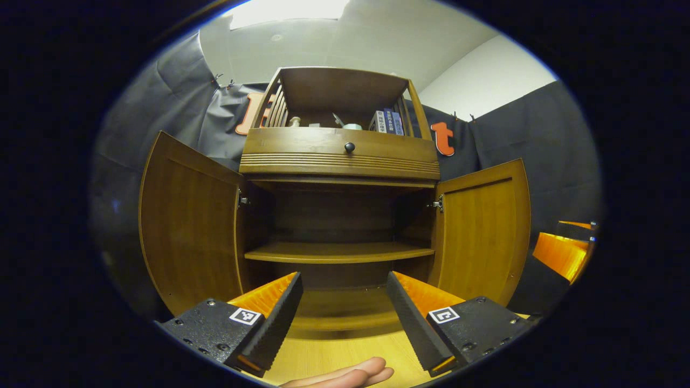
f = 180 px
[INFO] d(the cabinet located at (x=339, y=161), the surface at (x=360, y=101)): 512 millimeters
